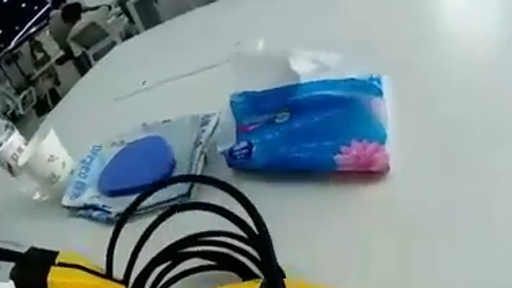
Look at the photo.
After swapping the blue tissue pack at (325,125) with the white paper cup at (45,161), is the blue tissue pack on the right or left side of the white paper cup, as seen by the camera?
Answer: Left
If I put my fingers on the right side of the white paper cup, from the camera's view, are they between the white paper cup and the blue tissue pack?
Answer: Yes
